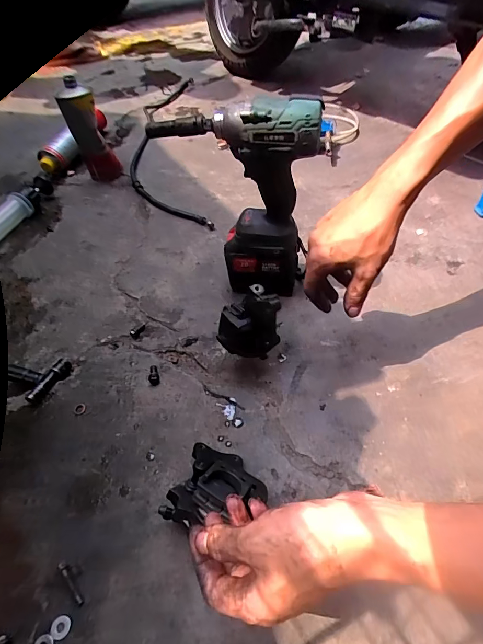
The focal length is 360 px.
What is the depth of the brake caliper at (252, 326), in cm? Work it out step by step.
Edges: (253, 285), (253, 358)
Physical size ≈ 9.5 cm
Apparent size = 358 − 285 = 73 px
Depth = focal length × physical size / apparent size = 360 × 9.5 / 73 = 46.8 cm
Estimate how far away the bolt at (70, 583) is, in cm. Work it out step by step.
Edges: (61, 562), (83, 605)
Physical size ≈ 5.0 cm
Apparent size = √((83 − 61)² + (605 − 562)²) = 48 px
Depth = focal length × physical size / apparent size = 360 × 5.0 / 48 = 37.5 cm
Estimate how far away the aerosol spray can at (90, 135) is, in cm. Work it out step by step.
Edges: (64, 76), (111, 181)
Physical size ≈ 26.5 cm
Apparent size = √((111 − 64)² + (181 − 76)²) = 115 px
Depth = focal length × physical size / apparent size = 360 × 26.5 / 115 = 83.0 cm
